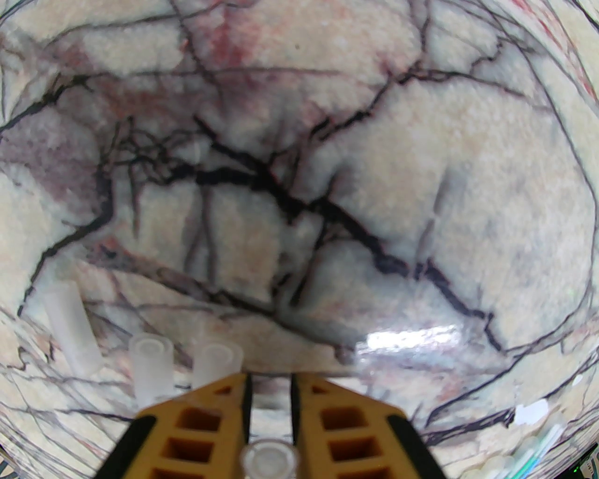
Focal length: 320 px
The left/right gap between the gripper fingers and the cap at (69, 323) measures 6.7 cm to the left.
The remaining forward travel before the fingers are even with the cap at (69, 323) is 0.7 cm.
